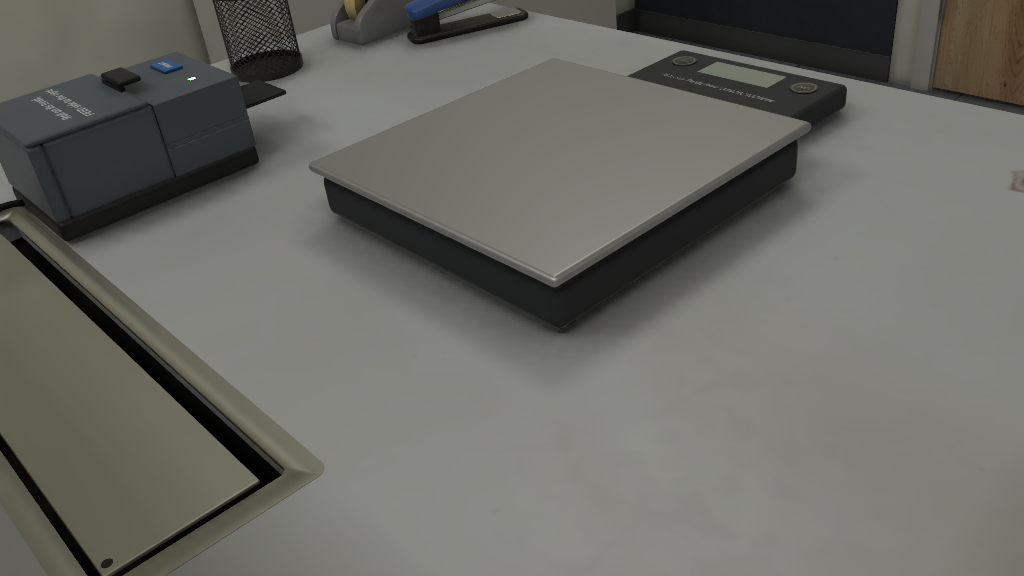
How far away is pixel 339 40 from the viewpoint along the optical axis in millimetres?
1131

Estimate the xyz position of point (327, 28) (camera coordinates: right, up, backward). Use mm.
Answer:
(-235, 330, -1179)

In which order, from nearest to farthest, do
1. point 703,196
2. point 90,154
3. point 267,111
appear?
1. point 703,196
2. point 90,154
3. point 267,111

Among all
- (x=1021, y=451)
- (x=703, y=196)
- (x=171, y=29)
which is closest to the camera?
(x=1021, y=451)

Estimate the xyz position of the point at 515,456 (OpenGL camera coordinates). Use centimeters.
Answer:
(0.2, -8.9, -48.8)

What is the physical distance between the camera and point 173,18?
7.290 ft

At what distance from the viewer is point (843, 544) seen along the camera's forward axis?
1.373ft

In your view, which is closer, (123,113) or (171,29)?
(123,113)

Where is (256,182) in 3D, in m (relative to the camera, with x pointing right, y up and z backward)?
(-0.223, 0.092, -0.811)

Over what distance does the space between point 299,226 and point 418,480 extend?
0.32 metres

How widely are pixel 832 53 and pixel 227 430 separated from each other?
8.589ft

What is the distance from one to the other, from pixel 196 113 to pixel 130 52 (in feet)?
5.21

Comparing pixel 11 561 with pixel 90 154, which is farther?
pixel 90 154

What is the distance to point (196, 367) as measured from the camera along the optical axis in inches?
23.06

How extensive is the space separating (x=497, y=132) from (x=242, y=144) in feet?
0.81

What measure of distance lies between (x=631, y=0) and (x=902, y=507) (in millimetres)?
3097

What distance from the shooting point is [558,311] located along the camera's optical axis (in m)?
0.56

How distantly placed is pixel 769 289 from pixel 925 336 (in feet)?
0.32

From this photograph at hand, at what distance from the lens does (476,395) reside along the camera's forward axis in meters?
0.53

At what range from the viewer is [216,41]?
2228 millimetres

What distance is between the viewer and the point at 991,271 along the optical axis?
0.58 meters

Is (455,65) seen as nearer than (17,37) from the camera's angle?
Yes

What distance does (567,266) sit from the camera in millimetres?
546
